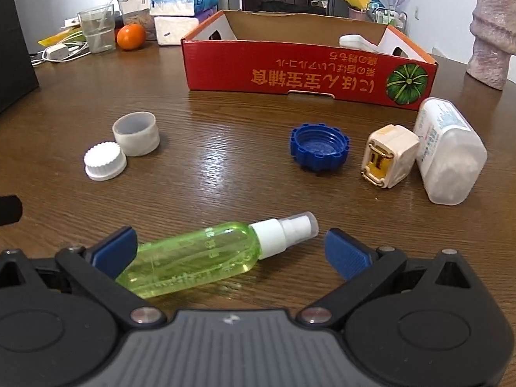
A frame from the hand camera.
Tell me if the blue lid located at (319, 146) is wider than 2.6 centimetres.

Yes

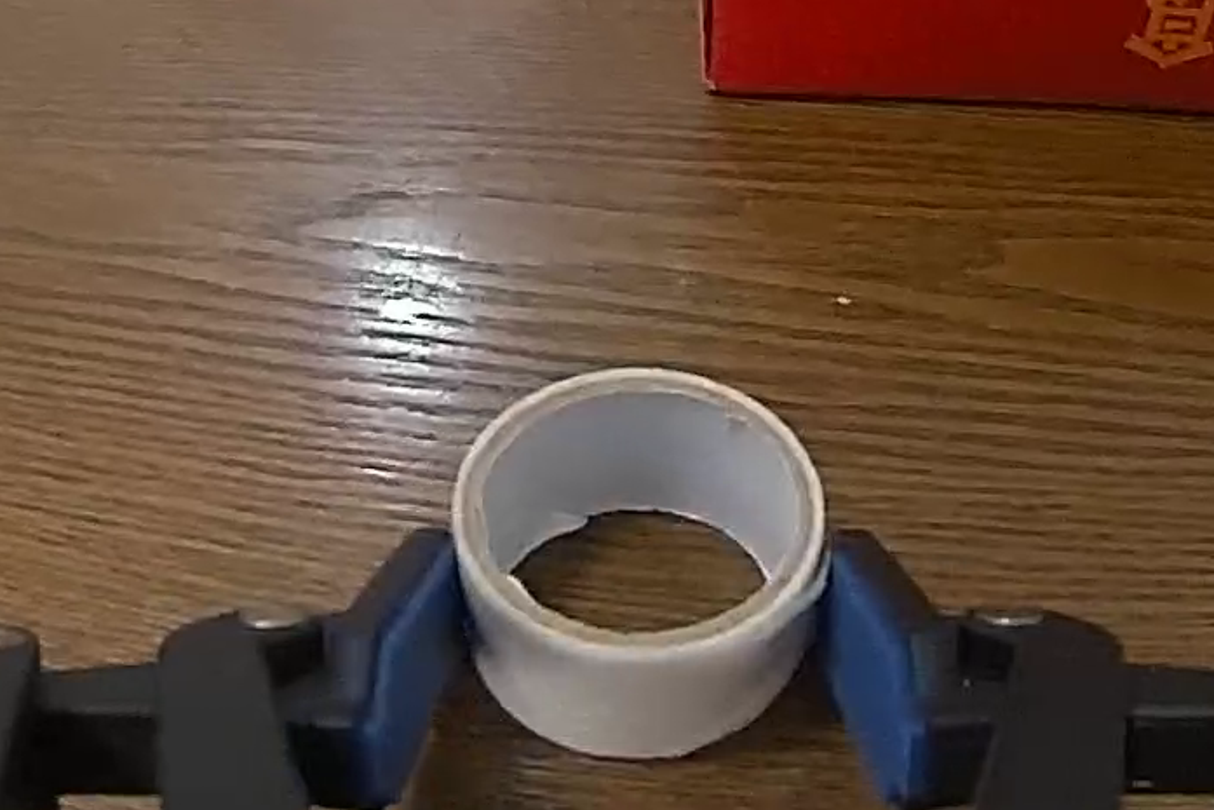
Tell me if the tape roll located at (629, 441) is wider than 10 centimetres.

No

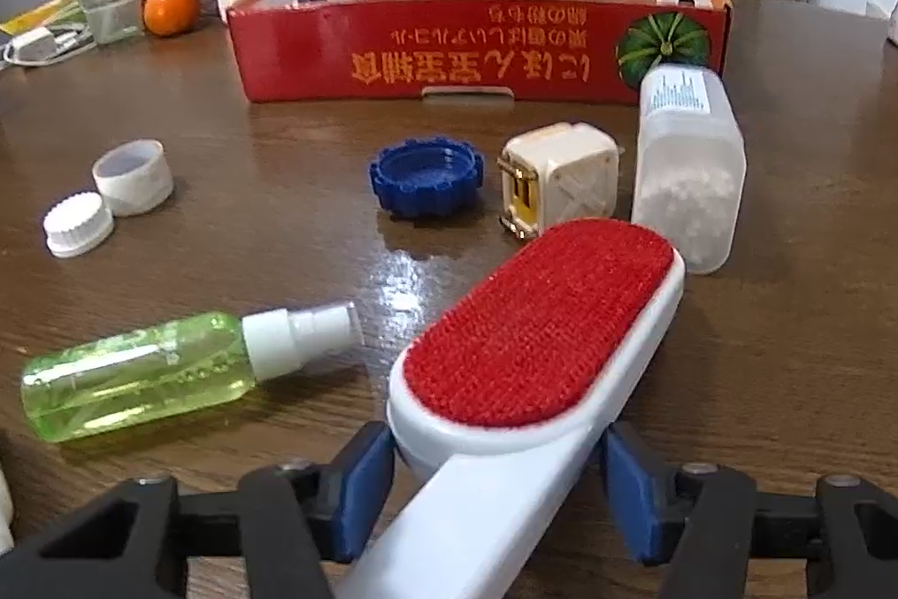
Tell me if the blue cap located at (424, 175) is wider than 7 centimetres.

No

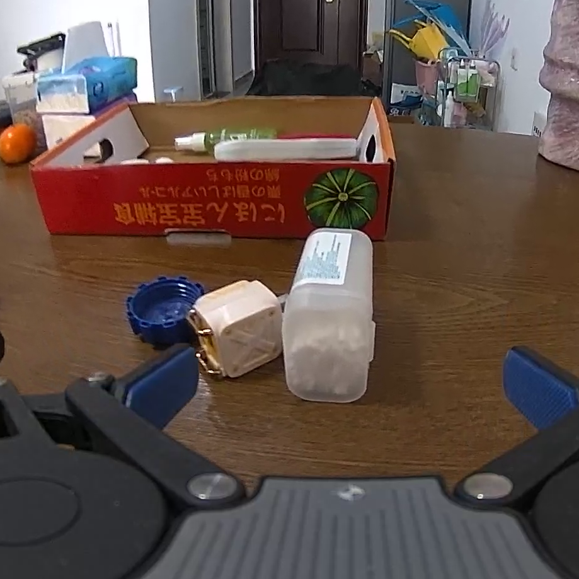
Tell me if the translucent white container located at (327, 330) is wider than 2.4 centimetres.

Yes

